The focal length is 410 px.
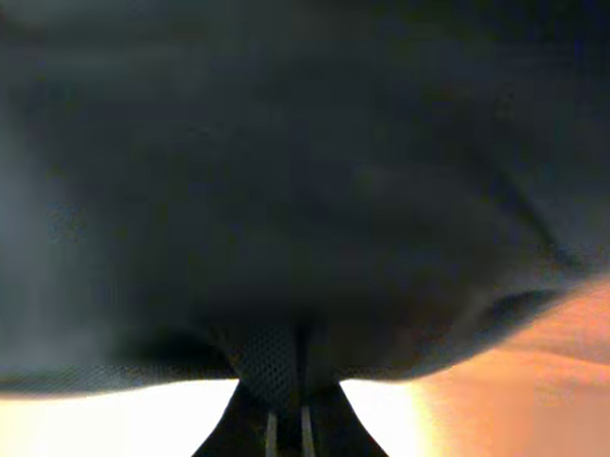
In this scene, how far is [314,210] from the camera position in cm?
16.4

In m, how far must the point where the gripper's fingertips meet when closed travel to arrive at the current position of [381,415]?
0.12

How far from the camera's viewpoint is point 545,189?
0.544ft

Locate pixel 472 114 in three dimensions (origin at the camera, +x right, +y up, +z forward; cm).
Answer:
(6.1, 4.2, 15.4)

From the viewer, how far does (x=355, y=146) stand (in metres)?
0.16

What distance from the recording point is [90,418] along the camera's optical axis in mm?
198

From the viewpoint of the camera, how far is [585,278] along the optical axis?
17.4 centimetres

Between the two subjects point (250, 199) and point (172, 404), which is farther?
point (172, 404)

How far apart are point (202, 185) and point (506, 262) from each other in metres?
0.13

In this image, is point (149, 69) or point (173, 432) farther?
point (173, 432)

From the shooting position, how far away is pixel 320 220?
16.4cm

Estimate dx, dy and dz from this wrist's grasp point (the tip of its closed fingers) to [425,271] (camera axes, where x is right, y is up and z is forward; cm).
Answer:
(5.2, 1.7, 7.2)

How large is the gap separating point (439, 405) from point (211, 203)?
13.9 cm

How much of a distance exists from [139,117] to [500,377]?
19.1cm

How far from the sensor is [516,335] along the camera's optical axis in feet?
0.60

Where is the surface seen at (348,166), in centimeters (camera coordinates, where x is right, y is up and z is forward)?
(1.7, 2.4, 16.1)

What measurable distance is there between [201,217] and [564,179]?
0.14 meters

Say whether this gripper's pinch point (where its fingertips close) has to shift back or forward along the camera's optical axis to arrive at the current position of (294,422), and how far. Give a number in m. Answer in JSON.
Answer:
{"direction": "back", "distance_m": 0.029}

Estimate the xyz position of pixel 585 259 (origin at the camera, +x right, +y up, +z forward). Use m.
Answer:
(0.114, -0.013, 0.172)

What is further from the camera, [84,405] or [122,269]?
[84,405]

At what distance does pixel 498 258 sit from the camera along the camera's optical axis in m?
0.17

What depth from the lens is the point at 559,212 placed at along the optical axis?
168 mm

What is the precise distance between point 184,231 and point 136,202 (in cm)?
2.3

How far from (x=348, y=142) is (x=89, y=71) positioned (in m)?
0.10

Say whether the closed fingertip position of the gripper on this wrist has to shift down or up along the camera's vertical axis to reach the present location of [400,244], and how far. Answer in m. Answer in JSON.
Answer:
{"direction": "up", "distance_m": 0.028}
